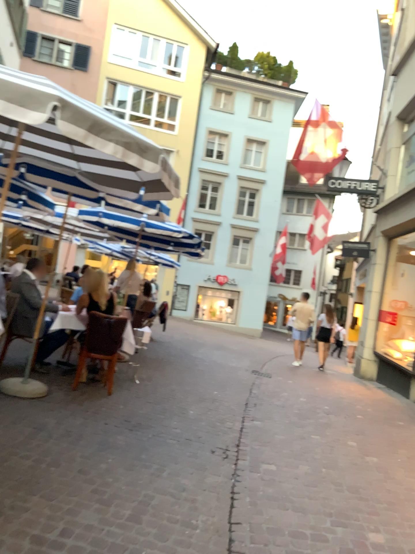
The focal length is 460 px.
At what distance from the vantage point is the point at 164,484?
310cm

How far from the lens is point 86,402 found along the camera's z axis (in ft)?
14.9

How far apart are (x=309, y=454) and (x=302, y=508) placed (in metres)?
1.10

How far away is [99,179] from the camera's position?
369 centimetres

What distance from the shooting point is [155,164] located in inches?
92.8

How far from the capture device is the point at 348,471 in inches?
150

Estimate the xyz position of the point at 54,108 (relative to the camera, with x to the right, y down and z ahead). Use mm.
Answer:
(-639, -680, 1937)

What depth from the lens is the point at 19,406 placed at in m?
4.10

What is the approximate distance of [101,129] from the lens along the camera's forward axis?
2105 millimetres

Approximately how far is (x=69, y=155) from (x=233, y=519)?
2813 mm

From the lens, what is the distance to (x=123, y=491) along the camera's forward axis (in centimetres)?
290

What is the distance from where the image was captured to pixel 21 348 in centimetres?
467

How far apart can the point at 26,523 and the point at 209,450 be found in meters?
1.82

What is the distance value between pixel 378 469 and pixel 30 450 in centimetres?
283

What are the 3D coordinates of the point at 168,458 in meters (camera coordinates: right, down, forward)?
(-0.29, 1.44, 3.56)

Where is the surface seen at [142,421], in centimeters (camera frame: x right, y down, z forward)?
(-59, 140, 428)
